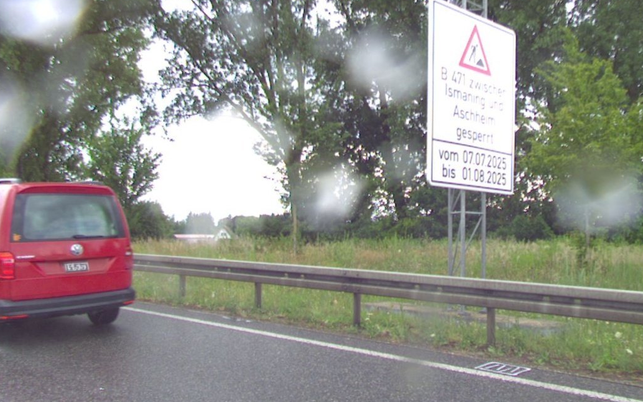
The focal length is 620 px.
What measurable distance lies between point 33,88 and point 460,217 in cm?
2721

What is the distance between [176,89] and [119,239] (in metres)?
42.7

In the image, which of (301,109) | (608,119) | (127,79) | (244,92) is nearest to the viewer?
(608,119)

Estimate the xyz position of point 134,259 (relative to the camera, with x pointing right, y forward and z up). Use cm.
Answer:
(-183, 629, -56)

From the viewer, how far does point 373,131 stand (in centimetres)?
4453

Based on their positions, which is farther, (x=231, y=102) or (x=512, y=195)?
(x=231, y=102)

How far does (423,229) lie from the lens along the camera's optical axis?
115 feet

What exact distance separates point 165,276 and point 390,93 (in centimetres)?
3309

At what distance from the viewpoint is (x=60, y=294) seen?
5913 mm

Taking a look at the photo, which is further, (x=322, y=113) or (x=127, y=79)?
(x=127, y=79)

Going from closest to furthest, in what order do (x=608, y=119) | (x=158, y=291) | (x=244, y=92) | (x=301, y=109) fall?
(x=158, y=291), (x=608, y=119), (x=301, y=109), (x=244, y=92)

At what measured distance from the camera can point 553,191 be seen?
49.4ft

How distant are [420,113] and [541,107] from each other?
80.4 ft

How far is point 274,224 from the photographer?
42.0 meters

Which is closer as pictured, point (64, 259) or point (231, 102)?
point (64, 259)

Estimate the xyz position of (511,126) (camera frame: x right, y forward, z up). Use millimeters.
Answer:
(2893, 9222, 1103)

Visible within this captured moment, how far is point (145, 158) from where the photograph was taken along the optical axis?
27.9 metres

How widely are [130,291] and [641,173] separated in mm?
11697

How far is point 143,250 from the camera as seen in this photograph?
21.0 ft

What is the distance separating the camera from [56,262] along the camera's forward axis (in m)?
5.88

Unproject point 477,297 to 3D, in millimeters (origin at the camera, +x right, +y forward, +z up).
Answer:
(1726, 6708, -1037)

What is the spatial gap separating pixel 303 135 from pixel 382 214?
18.7 m

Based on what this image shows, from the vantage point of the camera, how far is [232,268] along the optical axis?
31.9 ft
